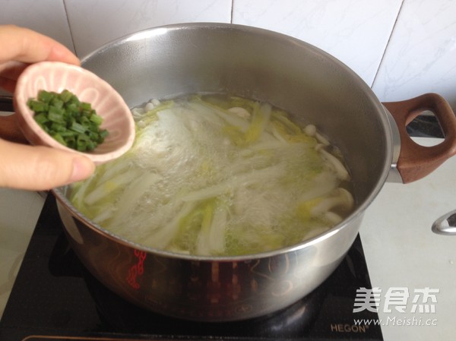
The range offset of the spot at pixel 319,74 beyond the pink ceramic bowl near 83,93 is 0.089 m.
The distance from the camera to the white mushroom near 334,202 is 0.549 m.
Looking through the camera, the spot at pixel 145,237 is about 0.502 m away.
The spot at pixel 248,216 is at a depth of 0.524 m.
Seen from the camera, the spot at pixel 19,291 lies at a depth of 0.485 m.
